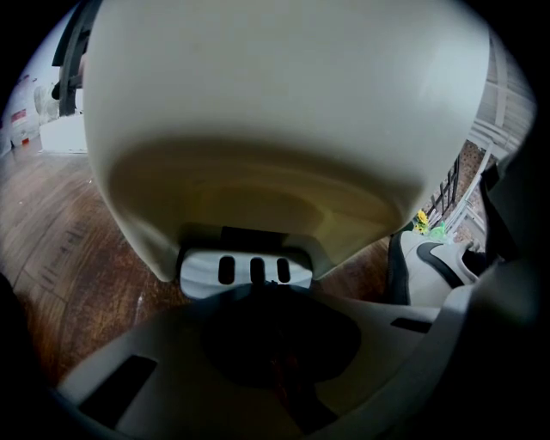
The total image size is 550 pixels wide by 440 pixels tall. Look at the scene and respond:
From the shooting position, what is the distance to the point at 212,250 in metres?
0.11

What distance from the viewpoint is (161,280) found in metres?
0.08

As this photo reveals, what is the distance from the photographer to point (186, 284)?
0.10 meters

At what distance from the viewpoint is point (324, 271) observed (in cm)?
13.2

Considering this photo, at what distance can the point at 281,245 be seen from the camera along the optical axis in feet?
0.41

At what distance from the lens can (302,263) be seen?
125 millimetres

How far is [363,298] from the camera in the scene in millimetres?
141
